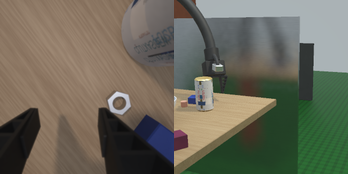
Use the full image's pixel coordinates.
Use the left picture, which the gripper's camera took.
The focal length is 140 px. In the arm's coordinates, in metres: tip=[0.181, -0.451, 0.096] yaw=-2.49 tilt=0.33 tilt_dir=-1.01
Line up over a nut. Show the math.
Nut: pixel (123, 106)
Spot straight below the gripper: (71, 105)
Offset right in the image ≈ 0.049 m
Offset up in the image ≈ 0.000 m
Image right, in the arm's axes = (cos(yaw), sin(yaw)) = (cos(-2.49), sin(-2.49)) = (-0.795, -0.606)
Image up, in the arm's axes = (-sin(yaw), cos(yaw)) = (0.606, -0.795)
Move = offset right * image right + offset up * image up = 0.049 * (-0.795, -0.606) + 0.000 * (0.606, -0.795) = (-0.039, -0.030) m
Goal = tip + move = (0.181, -0.451) + (-0.039, -0.030) = (0.142, -0.481) m
Distance to move = sqrt((-0.039)^2 + (-0.030)^2) = 0.049 m
Lined up before moving (within 0.02 m)? 0.049 >= 0.02, so no
